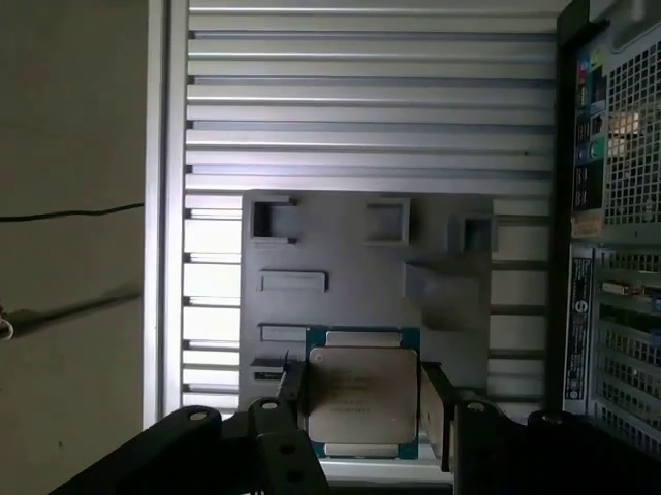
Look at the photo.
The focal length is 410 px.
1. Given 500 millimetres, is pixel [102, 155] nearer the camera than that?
No.
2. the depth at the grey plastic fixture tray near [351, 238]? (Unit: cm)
35.6 centimetres.
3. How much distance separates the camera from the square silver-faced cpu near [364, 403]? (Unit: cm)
15.7 centimetres.
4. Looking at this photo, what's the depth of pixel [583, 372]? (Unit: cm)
33.6 centimetres.
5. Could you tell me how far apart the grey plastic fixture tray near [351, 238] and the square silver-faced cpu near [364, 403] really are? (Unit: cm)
21.1 centimetres.
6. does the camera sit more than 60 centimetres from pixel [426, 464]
No.
